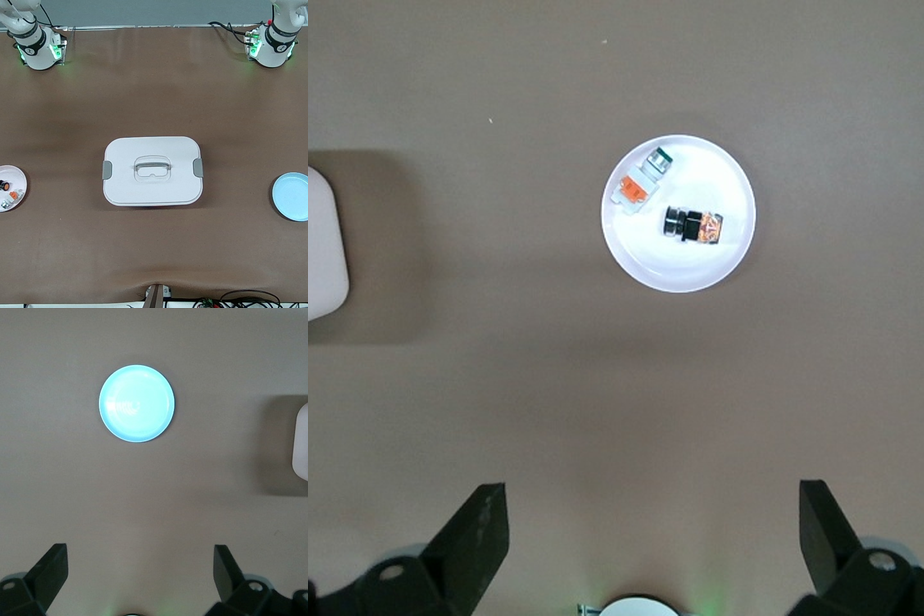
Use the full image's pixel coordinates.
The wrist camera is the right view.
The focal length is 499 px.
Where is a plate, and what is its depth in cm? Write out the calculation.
Pixel: (658, 272)
Edge pixels: (678, 135), (678, 293)
Apparent span = 293 - 135 = 158 px
True span ~ 18.6 cm
Depth = focal length * true span / apparent span = 499 * 18.6 / 158 = 58.7 cm
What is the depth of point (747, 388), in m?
0.646
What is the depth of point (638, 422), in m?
0.671
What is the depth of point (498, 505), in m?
0.144
